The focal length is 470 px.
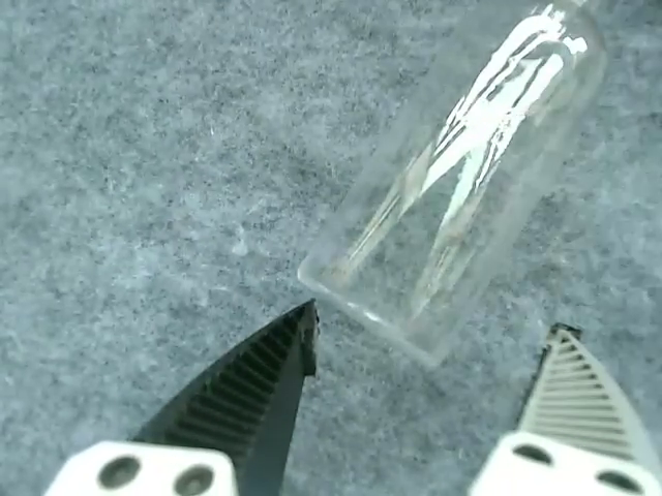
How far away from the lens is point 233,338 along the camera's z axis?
13.8 centimetres

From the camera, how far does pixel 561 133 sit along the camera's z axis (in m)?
0.14

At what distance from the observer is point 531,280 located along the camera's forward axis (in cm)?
13.5

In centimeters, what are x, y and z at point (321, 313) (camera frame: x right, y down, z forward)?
(-0.3, 2.0, 13.8)

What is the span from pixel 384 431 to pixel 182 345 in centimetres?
6.4

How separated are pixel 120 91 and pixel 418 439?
141 mm

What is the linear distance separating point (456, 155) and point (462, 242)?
26mm

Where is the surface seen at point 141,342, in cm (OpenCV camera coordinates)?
(-5.6, 2.8, 13.9)

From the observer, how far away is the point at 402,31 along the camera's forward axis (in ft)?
0.48

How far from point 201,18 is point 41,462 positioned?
0.14m

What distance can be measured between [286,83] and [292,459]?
113mm

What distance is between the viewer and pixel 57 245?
146mm

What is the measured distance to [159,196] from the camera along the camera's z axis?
146 mm

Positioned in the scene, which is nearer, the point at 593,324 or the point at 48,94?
the point at 593,324

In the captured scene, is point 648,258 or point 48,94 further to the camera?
point 48,94

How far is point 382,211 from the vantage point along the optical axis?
0.14 metres

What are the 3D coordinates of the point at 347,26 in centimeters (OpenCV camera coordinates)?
(0.5, -7.0, 14.8)

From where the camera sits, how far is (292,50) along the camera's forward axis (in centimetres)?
14.9

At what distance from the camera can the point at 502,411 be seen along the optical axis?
0.13m

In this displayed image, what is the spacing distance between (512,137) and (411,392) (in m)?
0.08
